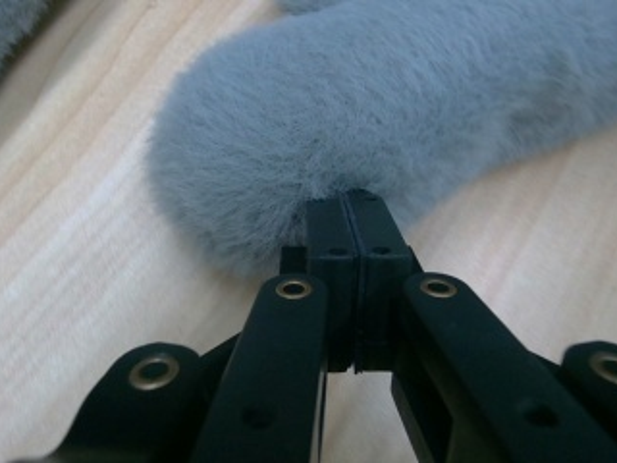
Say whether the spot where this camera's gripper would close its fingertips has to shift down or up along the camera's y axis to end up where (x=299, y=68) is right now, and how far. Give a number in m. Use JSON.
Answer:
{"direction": "up", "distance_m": 0.046}

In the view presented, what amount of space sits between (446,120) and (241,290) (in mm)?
71

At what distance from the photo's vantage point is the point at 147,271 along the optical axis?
119 mm

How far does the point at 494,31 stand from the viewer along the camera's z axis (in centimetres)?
11.2

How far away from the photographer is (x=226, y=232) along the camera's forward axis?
0.344 ft

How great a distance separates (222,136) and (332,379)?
0.232 ft

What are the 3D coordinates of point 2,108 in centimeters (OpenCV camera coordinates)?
(-9.6, -3.8, 13.1)

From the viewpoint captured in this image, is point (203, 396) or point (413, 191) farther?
point (413, 191)

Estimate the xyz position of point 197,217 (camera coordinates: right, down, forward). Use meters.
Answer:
(-0.028, -0.004, 0.106)

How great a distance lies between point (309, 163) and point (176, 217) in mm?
43

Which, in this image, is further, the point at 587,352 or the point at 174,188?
the point at 174,188

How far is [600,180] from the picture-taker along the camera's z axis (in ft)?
0.47

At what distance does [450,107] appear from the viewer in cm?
11.4

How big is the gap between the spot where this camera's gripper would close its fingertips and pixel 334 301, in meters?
0.03

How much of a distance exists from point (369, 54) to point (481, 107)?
1.38 inches

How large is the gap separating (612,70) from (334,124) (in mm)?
88

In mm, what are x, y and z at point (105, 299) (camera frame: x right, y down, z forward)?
(-56, 19, 115)

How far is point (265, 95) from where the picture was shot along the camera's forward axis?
0.11 metres

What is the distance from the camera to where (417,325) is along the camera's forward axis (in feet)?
0.23

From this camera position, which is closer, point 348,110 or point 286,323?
point 286,323

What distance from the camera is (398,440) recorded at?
11.0cm

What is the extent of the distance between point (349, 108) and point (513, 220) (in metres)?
0.07

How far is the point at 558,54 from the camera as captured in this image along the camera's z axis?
0.12 metres

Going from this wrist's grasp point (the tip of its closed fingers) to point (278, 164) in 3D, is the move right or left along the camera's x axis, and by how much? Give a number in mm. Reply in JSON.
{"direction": "left", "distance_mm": 18}

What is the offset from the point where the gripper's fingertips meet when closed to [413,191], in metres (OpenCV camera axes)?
(0.018, -0.013, 0.005)
